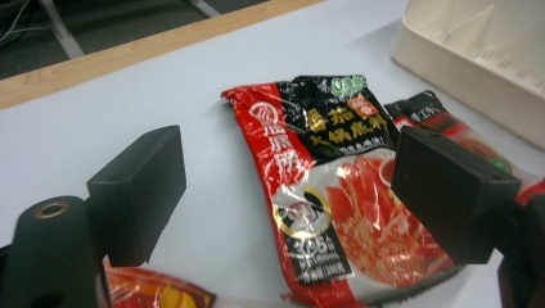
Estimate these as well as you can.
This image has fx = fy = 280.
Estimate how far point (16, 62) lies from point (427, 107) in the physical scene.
around 66.6 inches

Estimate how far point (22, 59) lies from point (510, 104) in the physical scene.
around 69.3 inches

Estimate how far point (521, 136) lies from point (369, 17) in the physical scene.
around 10.7 inches

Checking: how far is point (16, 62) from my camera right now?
around 49.9 inches

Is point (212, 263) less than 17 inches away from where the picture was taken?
yes

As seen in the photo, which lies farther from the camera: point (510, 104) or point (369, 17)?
point (369, 17)

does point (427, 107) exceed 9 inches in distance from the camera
yes

